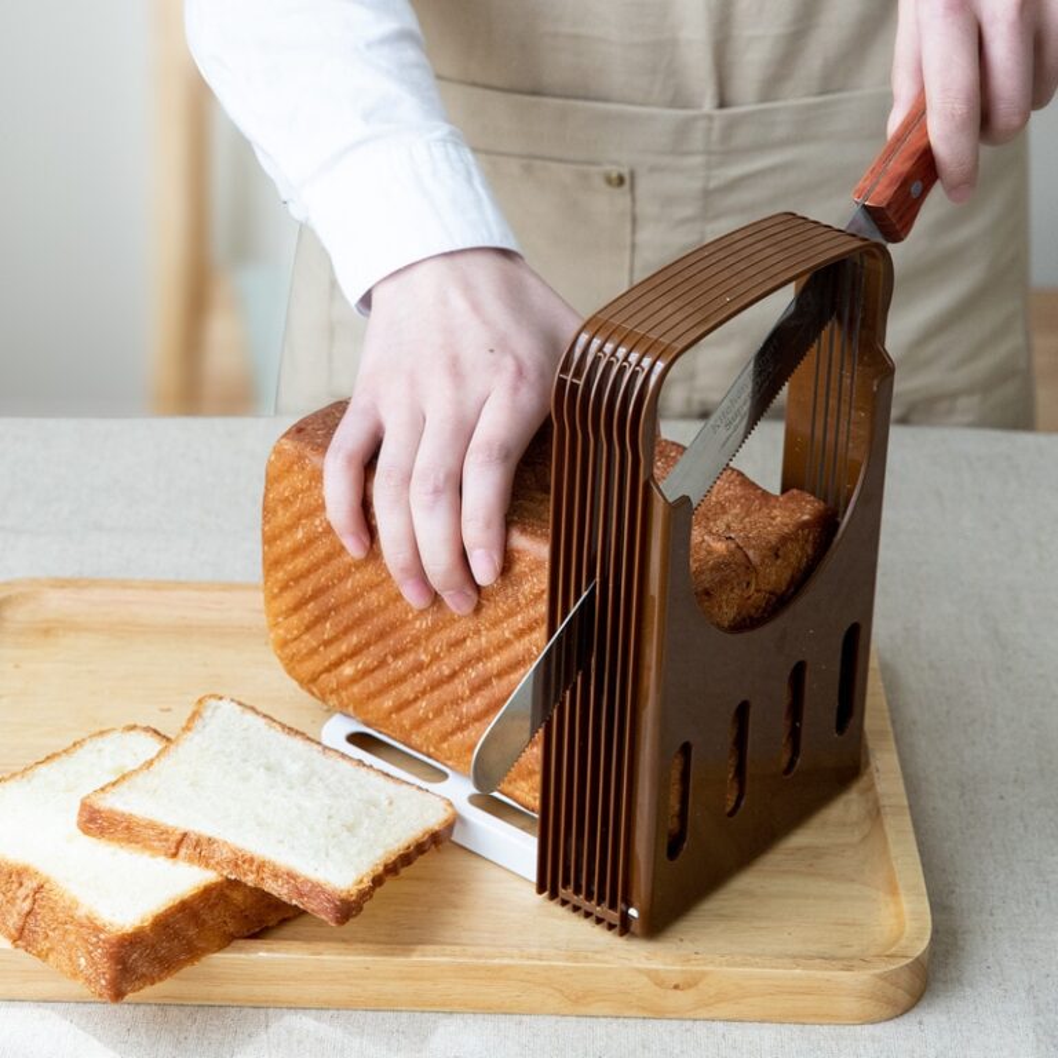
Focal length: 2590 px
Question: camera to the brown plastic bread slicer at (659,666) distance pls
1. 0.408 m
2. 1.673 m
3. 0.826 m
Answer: 3. 0.826 m

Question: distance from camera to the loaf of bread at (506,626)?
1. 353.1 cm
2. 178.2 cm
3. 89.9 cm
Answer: 3. 89.9 cm

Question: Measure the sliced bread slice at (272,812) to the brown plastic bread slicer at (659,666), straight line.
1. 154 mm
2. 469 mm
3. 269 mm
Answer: 1. 154 mm

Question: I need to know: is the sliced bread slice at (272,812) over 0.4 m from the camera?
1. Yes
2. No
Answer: 1. Yes

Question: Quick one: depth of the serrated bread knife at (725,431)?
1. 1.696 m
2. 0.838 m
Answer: 2. 0.838 m

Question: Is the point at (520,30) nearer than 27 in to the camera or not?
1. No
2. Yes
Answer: 1. No

